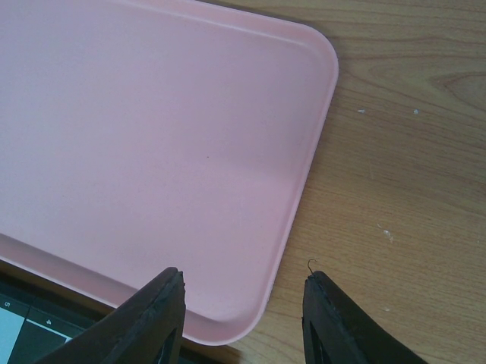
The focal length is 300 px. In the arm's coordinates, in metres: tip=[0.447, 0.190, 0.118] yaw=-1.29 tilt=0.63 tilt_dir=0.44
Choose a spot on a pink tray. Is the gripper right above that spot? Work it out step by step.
Pink tray: pixel (161, 121)
Going straight down, the gripper lands at: (265, 259)
Gap right in the image: about -0.076 m
Gap up in the image: about 0.097 m
Image right, in the arm's axes = (cos(yaw), sin(yaw)) = (cos(-1.29), sin(-1.29)) = (0.277, -0.961)
Image up, in the arm's axes = (-sin(yaw), cos(yaw)) = (0.961, 0.277)
Move = gap right * image right + gap up * image up = -0.076 * (0.277, -0.961) + 0.097 * (0.961, 0.277) = (0.072, 0.100) m
Target = tip + move = (0.447, 0.190) + (0.072, 0.100) = (0.519, 0.290) m
Length of the move = sqrt(0.072^2 + 0.100^2) = 0.123 m
Lined up (within 0.02 m)? 0.123 >= 0.02, so no
